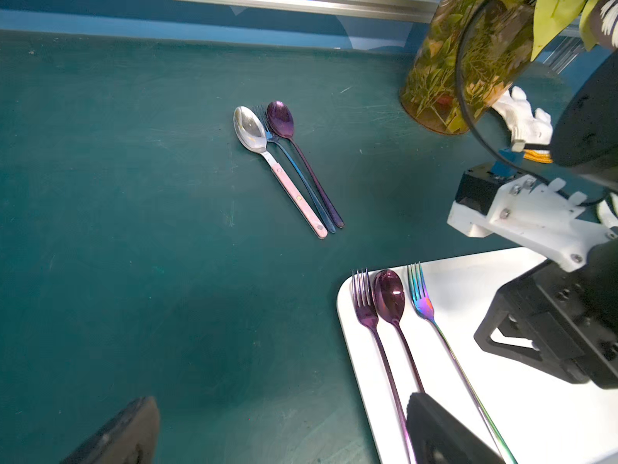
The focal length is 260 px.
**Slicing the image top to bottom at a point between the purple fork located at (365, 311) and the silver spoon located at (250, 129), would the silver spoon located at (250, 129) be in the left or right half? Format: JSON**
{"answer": "left"}

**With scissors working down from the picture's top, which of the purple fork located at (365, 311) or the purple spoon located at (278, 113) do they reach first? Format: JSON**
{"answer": "the purple spoon"}

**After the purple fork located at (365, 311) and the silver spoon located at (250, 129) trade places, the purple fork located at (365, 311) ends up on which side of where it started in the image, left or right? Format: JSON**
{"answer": "left"}

